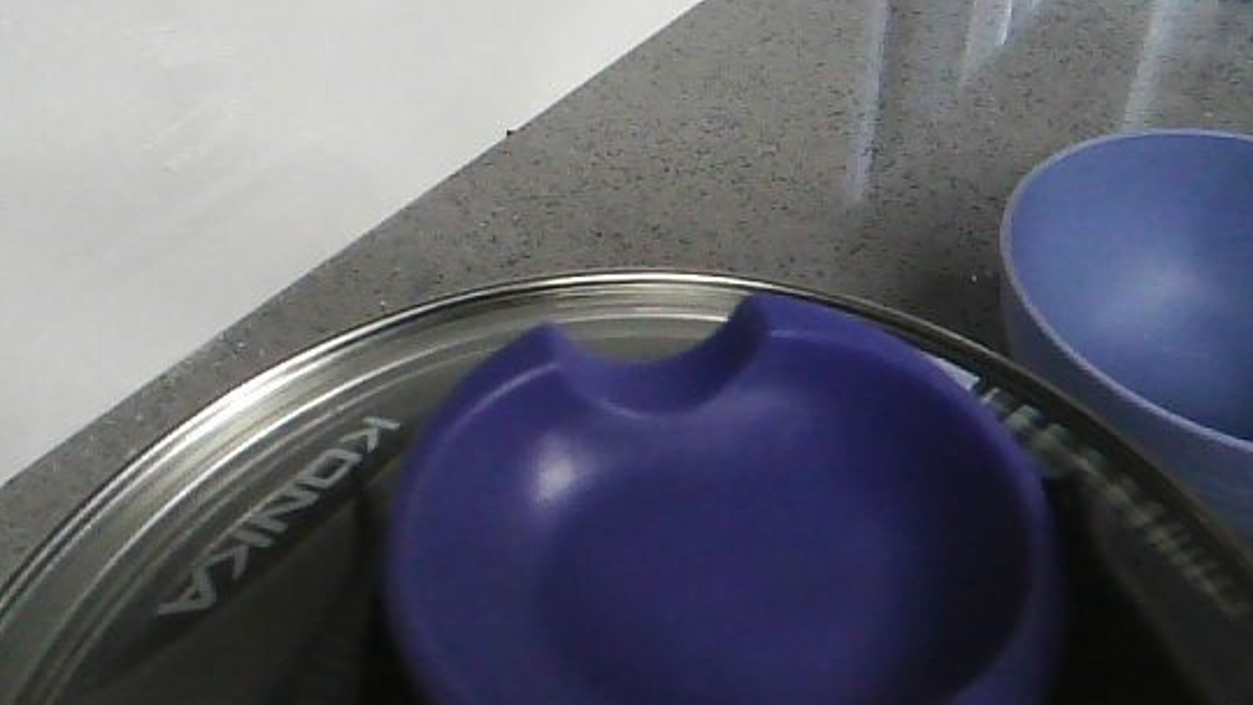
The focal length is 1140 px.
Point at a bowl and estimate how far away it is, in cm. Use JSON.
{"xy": [738, 580], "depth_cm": 10.7}
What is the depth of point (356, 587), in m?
0.087
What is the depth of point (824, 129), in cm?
50.5
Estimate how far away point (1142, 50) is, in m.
0.567
